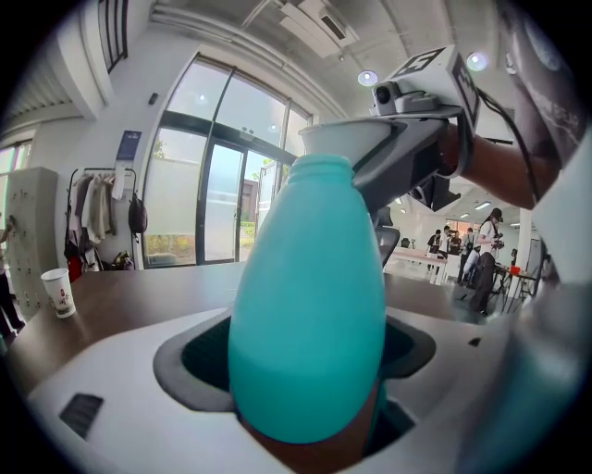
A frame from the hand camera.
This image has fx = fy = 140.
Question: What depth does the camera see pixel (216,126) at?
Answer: 193.1 centimeters

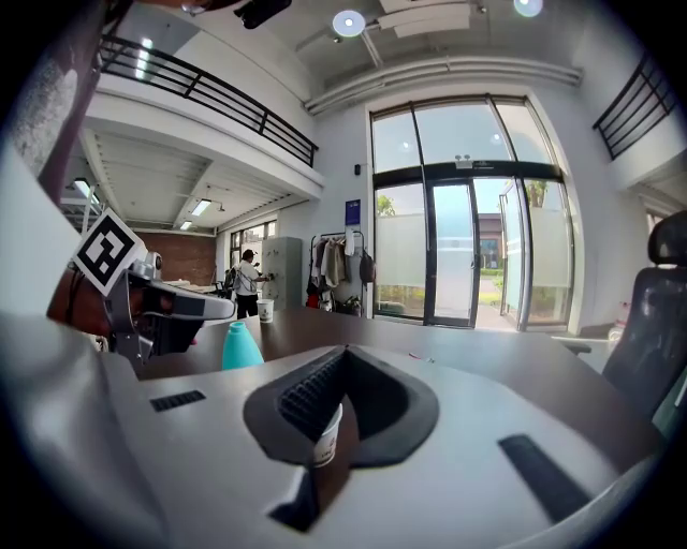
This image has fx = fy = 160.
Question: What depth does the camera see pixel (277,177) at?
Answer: 224.5 centimeters

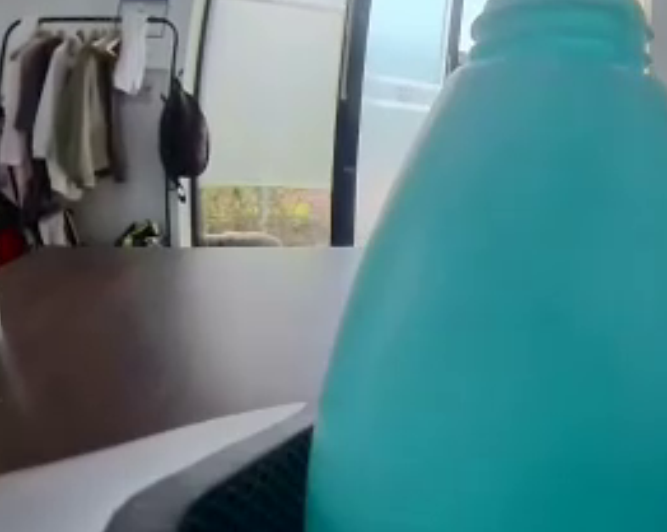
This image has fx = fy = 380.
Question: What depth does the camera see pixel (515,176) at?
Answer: 6.0 centimeters

